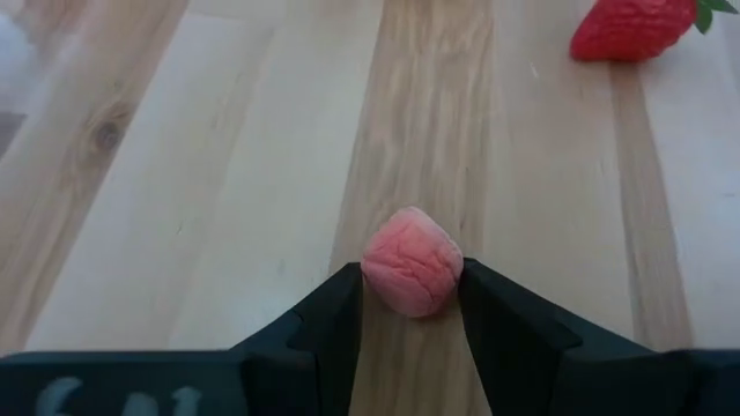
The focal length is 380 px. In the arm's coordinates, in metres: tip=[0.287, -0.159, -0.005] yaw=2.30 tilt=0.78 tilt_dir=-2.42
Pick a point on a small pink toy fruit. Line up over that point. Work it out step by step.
Small pink toy fruit: at (412, 260)
Spot straight below the gripper: (408, 277)
Gap right in the image ≈ 0.000 m
Gap up in the image ≈ 0.003 m
Image right, in the arm's axes = (cos(yaw), sin(yaw)) = (cos(2.30), sin(2.30)) = (-0.666, 0.746)
Image up, in the arm's axes = (-sin(yaw), cos(yaw)) = (-0.746, -0.666)
Move = gap right × image right + gap up × image up = 0.000 × (-0.666, 0.746) + 0.003 × (-0.746, -0.666) = (-0.002, -0.002) m
Target = tip + move = (0.287, -0.159) + (-0.002, -0.002) = (0.285, -0.161) m
Distance to move = √((-0.002)² + (-0.002)²) = 0.003 m
Lined up before the move (within 0.02 m)? 0.003 < 0.02, so yes
